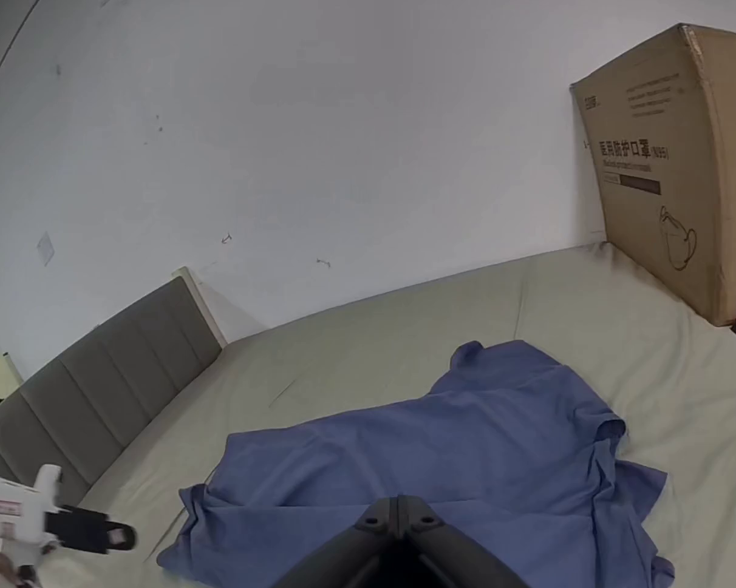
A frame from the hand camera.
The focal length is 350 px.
1. Which is the more faraway one, pixel column 529, row 558 or pixel column 225, row 221? Reply in plain English.
The farther one is pixel column 225, row 221.
2. Estimate depth: pixel column 222, row 121. (Unit: cm) Reply in plain English.
108.6 cm.
3. Camera distance of pixel column 615, row 375 (cm)? Reply in plain English.
About 39.5 cm from the camera.
4. What is the direct line distance between pixel column 225, row 221 and pixel column 367, row 551 (cm)? Reply in plain English.
Estimated: 131.7 cm.
